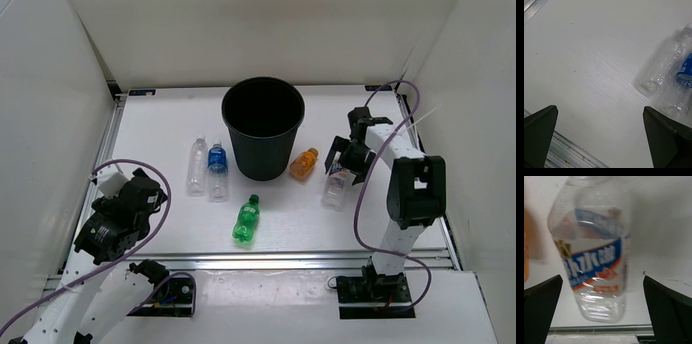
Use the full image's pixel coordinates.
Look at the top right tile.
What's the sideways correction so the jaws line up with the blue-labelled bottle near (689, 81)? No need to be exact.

Right 21 centimeters

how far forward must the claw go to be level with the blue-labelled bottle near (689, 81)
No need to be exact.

18 centimeters

